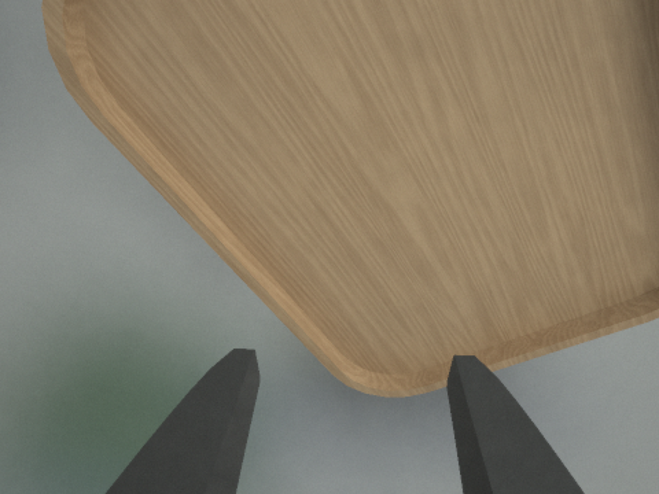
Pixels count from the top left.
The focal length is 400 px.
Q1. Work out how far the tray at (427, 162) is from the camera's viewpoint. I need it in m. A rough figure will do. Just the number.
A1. 0.19

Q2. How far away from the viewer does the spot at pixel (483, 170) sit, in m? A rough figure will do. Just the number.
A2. 0.19

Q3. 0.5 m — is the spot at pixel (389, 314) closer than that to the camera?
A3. yes

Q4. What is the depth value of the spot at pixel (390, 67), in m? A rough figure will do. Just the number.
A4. 0.17

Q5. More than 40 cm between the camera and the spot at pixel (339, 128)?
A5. no

